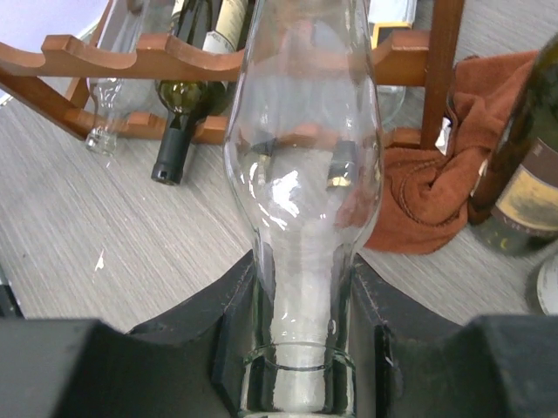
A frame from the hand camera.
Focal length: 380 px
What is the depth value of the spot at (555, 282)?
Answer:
0.225m
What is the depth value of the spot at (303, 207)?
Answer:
0.112m
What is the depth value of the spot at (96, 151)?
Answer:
0.443m
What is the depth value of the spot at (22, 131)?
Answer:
0.539m
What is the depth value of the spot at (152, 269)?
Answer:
0.401m
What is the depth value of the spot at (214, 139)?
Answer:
0.419m
